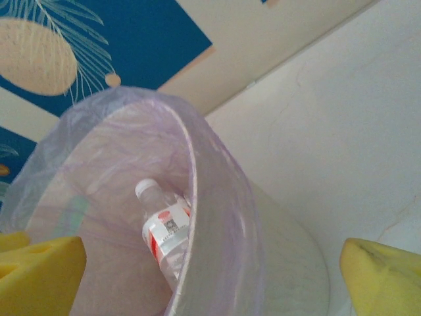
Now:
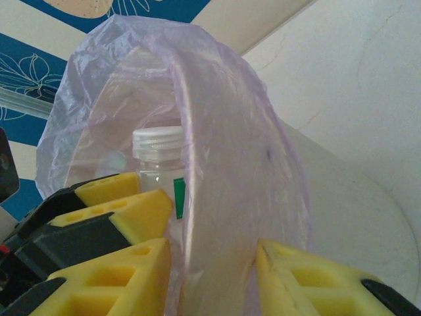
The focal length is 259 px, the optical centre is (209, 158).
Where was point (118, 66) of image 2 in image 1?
[106, 121]
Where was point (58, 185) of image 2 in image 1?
[20, 225]
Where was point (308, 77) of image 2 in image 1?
[234, 148]
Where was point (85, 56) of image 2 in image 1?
[80, 112]
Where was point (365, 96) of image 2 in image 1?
[274, 160]
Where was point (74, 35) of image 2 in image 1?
[25, 108]
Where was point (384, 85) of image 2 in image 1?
[285, 152]
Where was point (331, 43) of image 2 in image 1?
[248, 125]
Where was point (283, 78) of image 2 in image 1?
hidden
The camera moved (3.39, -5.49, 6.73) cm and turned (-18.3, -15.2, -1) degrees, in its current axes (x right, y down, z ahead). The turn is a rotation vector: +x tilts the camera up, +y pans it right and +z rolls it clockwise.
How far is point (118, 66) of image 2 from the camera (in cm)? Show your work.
In image 1: (106, 121)
Lens distortion: small
Corrected for the turn = (106, 121) rotated by (18.3, 15.2, 1) degrees = (175, 34)
Parallax in x = 175 - 118 = 57 px
Pixels from centre = 175 - 209 = -34 px
Depth = (focal length × move right - pixels from centre × move ahead) / parallax = (259 × 3.39 - (-34) × 6.73) / 57 = (878.01 - (-228.82)) / 57 = 1106.83 / 57 = 19.4 cm
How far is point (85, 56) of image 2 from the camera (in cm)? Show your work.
In image 1: (80, 112)
Lens distortion: small
Corrected for the turn = (80, 112) rotated by (18.3, 15.2, 1) degrees = (150, 25)
Parallax in x = 150 - 85 = 65 px
Pixels from centre = 150 - 209 = -59 px
Depth = (focal length × move right - pixels from centre × move ahead) / parallax = (259 × 3.39 - (-59) × 6.73) / 65 = (878.01 - (-397.07)) / 65 = 1275.08 / 65 = 19.6 cm
